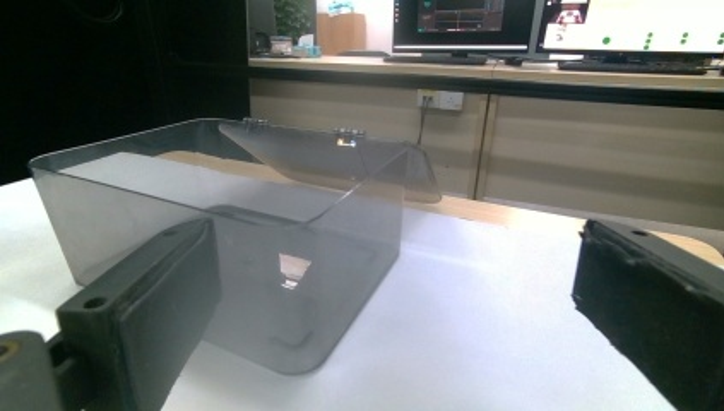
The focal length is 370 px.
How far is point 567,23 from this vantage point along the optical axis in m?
1.42

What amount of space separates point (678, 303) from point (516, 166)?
1.48 m

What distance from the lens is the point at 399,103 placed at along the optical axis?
4.807 feet

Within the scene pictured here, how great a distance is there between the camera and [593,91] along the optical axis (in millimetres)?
922

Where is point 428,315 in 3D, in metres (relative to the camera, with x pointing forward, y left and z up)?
(0.258, -0.046, -0.077)

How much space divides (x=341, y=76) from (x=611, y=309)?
45.85 inches

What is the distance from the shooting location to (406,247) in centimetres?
33.9

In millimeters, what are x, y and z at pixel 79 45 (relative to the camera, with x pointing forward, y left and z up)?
(1248, 955, 542)

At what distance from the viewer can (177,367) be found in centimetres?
7.1

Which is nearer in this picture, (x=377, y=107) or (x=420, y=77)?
(x=420, y=77)

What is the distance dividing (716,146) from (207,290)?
159.1cm

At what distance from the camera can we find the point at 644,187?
1289mm

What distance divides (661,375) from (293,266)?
14.9cm

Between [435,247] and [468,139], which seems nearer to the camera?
[435,247]

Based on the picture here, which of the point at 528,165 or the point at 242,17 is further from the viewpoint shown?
the point at 528,165

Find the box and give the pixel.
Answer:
(223,232)

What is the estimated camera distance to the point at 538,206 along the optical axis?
1461 millimetres

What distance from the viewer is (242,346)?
220 millimetres
